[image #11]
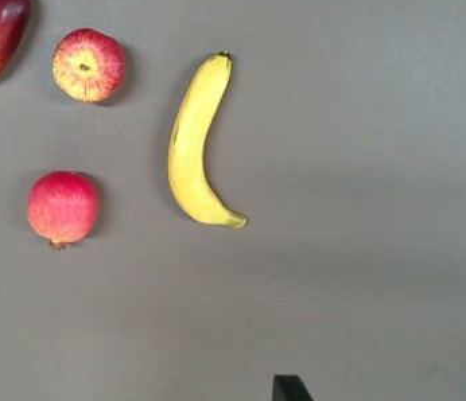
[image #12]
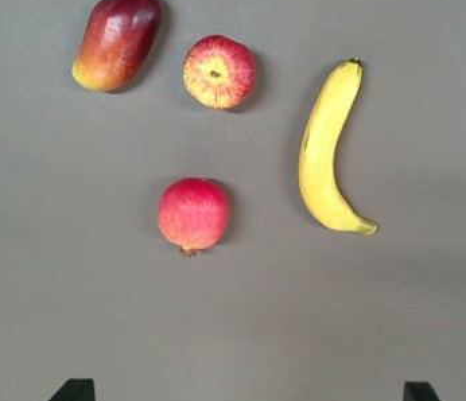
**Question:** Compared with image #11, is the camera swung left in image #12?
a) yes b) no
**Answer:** a

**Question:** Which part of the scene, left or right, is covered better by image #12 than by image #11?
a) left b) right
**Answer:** a

